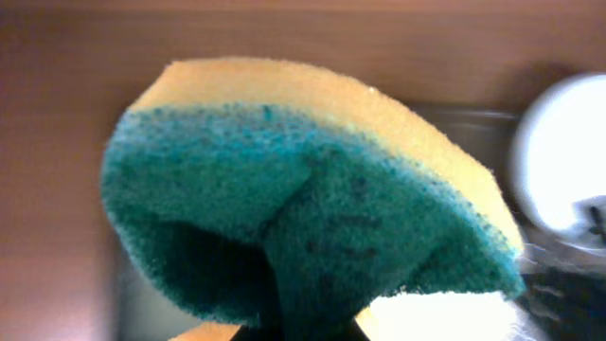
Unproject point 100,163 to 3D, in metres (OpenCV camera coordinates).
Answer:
(-0.225, -0.008, 0.338)

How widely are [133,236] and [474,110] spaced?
384 millimetres

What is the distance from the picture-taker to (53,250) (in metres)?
0.329

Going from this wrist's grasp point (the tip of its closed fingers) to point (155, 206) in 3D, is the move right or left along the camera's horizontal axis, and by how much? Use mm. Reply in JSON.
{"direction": "left", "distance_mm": 28}

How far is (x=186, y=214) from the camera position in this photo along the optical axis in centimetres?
6.4

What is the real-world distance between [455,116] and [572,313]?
0.211 metres

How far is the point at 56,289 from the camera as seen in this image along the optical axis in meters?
0.325

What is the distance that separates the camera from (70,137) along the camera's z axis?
1.113ft

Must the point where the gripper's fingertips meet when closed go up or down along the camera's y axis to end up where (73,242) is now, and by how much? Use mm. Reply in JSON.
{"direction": "down", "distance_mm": 44}

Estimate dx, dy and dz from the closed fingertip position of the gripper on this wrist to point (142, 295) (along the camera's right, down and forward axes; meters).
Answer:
(-0.170, 0.098, 0.228)

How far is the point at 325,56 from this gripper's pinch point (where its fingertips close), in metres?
0.311

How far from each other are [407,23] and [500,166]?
0.198 m

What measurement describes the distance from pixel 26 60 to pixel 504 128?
551mm

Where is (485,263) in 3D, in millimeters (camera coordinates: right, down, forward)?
(35, 18, 59)

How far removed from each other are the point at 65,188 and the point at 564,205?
1.823ft

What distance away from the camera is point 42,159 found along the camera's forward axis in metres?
0.336

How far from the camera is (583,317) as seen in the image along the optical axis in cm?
24.3

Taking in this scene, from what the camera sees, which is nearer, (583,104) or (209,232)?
(209,232)

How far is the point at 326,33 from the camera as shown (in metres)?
0.359

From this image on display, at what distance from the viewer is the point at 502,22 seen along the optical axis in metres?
0.366

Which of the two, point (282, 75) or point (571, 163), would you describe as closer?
point (282, 75)

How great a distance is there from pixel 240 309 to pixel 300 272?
0.023 metres

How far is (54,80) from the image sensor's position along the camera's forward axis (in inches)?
13.55

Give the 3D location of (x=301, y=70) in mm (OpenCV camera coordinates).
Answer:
(0, -20, 61)

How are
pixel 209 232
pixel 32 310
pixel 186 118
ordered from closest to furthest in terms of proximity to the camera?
pixel 186 118, pixel 209 232, pixel 32 310

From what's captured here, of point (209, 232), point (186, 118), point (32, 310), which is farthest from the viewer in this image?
point (32, 310)

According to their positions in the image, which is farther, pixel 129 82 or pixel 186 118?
pixel 129 82
